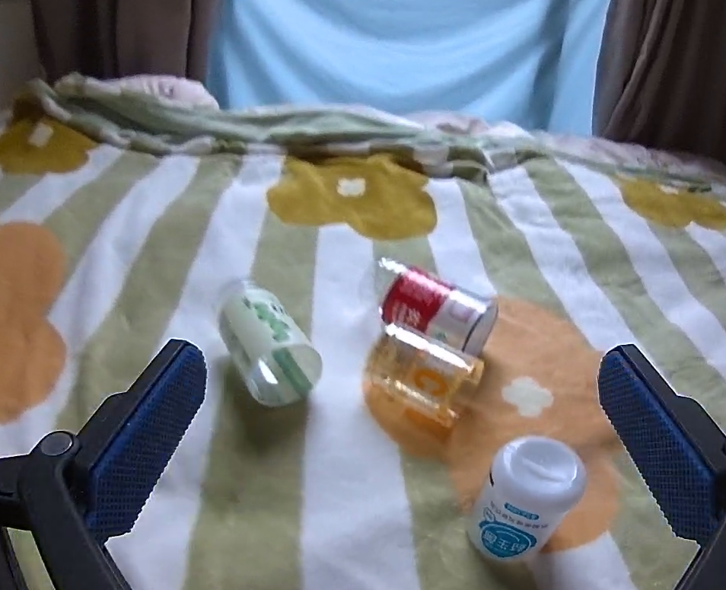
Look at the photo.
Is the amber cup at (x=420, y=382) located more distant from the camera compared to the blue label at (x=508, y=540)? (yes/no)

Yes

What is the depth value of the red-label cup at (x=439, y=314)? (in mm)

405 mm

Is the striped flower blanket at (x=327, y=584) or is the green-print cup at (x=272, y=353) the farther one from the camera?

The green-print cup

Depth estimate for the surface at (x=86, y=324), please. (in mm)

399 mm

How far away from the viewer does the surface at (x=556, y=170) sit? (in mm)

732 mm

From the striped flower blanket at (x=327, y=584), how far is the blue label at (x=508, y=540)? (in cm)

11 cm

